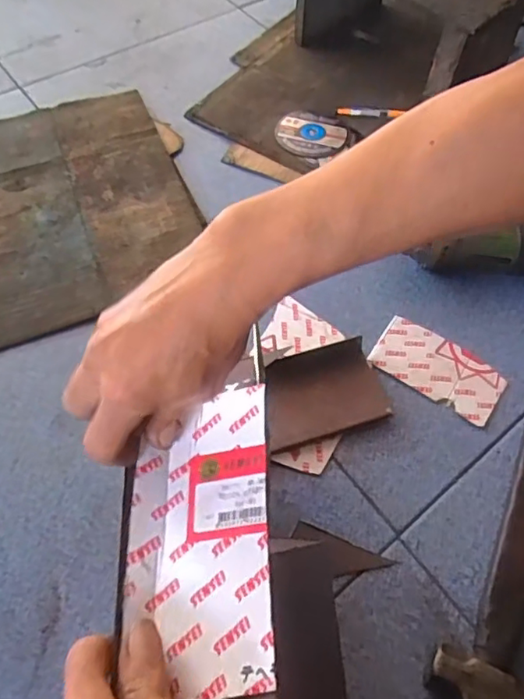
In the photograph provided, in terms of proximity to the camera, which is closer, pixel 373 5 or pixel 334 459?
pixel 334 459

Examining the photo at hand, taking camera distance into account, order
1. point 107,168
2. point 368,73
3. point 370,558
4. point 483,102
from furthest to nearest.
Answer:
point 368,73 → point 107,168 → point 370,558 → point 483,102

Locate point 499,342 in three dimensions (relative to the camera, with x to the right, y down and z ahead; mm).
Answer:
(262, -9, 621)

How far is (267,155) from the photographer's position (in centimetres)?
76.6

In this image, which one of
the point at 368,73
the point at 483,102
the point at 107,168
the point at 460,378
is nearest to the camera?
the point at 483,102

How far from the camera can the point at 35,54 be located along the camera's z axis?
914 mm

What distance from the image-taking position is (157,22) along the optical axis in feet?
3.148

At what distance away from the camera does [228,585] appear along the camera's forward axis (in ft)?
1.090

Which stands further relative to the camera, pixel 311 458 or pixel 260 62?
pixel 260 62

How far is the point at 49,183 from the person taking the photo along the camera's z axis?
0.742m

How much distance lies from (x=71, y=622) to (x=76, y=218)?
438mm

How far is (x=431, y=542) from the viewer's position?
527 mm

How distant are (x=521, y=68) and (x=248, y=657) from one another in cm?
31.3

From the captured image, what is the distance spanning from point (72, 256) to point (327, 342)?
0.315 m

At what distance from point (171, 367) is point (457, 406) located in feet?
1.241

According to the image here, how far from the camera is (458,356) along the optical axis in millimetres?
612

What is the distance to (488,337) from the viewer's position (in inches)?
24.58

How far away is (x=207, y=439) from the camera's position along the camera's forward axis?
0.376 metres

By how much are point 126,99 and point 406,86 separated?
421 millimetres

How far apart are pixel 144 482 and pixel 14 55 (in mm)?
846

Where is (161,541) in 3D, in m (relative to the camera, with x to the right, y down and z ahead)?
(-0.056, 0.108, 0.356)

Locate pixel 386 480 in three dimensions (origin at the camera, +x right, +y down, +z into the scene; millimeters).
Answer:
(118, 120, 554)

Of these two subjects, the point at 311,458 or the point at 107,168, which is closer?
the point at 311,458
